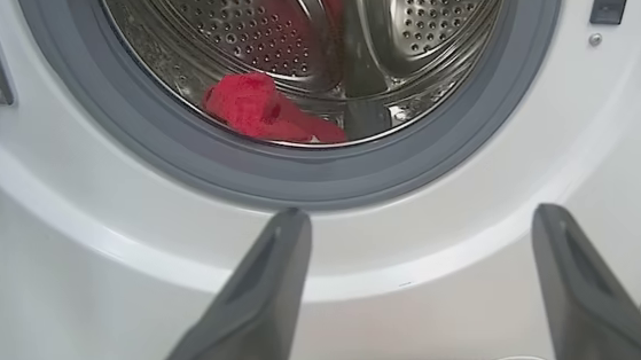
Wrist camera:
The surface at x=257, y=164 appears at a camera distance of four hundred sixty-two millimetres.
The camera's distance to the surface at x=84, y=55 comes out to three hundred eighty-seven millimetres.
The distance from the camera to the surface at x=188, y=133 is four hundred fifty-three millimetres.
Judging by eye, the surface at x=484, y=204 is four hundred forty-six millimetres from the camera.
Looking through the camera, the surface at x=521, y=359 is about five hundred thirty-seven millimetres away.
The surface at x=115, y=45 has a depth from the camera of four hundred twenty-five millimetres.
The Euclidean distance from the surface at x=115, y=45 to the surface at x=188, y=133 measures eighty-two millimetres.
